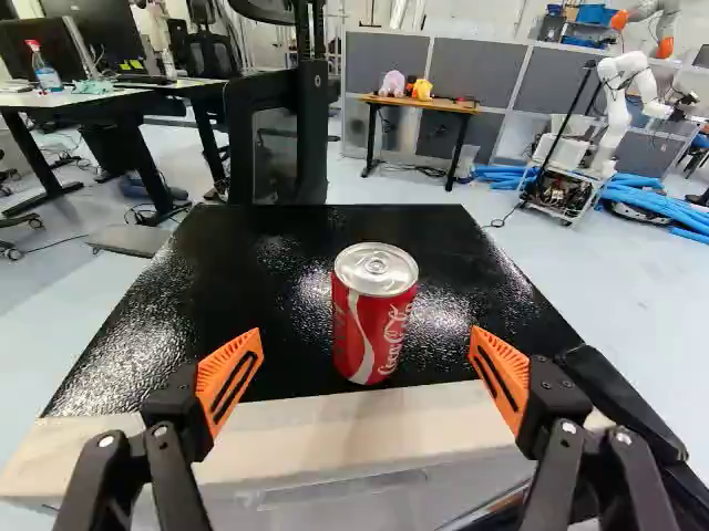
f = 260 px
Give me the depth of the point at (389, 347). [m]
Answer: Approx. 0.185 metres
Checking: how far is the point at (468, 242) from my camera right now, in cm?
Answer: Approx. 39.2 centimetres
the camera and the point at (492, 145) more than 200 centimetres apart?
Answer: Yes
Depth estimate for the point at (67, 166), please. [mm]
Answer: Approx. 2564 millimetres
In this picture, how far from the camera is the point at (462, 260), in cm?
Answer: Approx. 35.9 centimetres
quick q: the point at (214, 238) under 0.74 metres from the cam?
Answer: Yes
